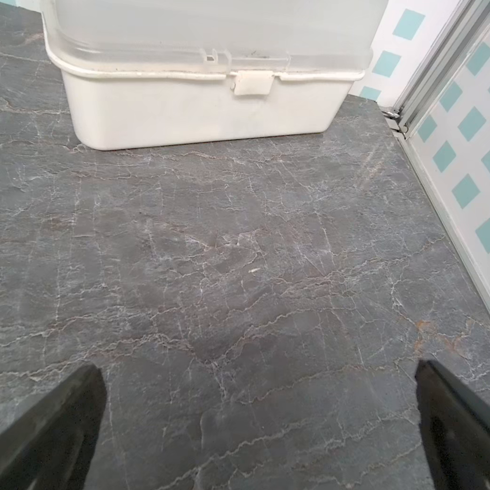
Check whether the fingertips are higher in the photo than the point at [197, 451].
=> Yes.
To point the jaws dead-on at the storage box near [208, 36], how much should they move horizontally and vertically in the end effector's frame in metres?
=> Move 0.035 m left and 0.090 m up to align with the storage box near [208, 36].
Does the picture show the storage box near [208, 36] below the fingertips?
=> No.
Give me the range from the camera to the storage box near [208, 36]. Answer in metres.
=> Roughly 0.216 m.
